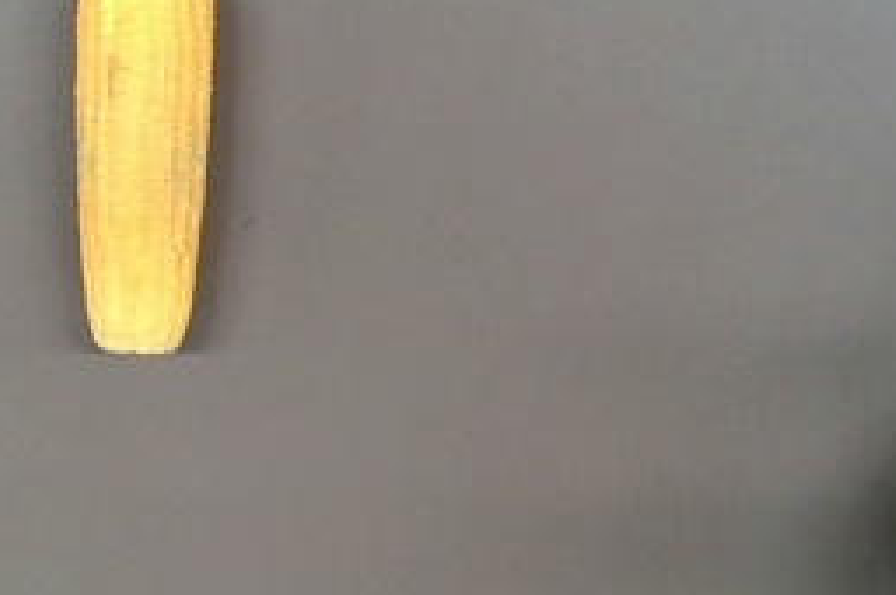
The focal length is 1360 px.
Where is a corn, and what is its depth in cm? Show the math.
Pixel: (148, 1)
Opposite edges: (78, 150), (208, 150)
Span in the image = 208 - 78 = 130 px
Actual span: about 4.8 cm
Depth = focal length * actual span / span in the image = 1360 * 4.8 / 130 = 50.2 cm
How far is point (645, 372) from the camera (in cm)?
56.8
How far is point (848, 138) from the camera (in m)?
0.549
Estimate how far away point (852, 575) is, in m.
0.588
